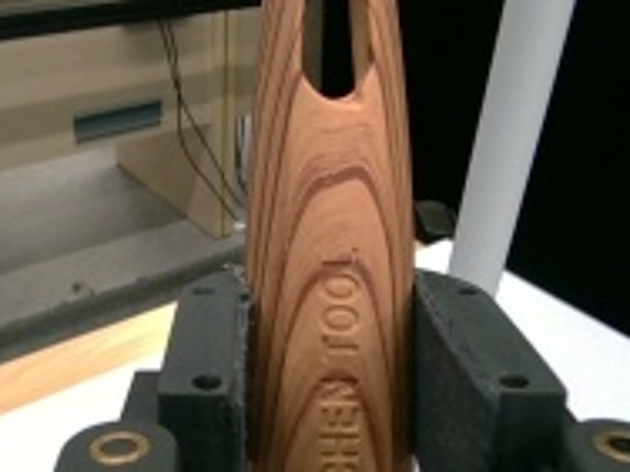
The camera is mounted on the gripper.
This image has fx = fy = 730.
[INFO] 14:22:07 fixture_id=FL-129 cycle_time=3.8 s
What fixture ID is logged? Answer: The logged fixture ID is FL-129.
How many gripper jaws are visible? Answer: Two.
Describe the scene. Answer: A brown wood-grained handle with a slot and the letters "TOOL" visible is held upright between dark gripper jaws. A pale pole stands to the right above a white surface, and beige furniture with dark cables is in the background on the left.
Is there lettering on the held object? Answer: Yes, there is.
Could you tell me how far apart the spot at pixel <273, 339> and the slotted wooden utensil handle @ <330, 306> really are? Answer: 0.009 metres.
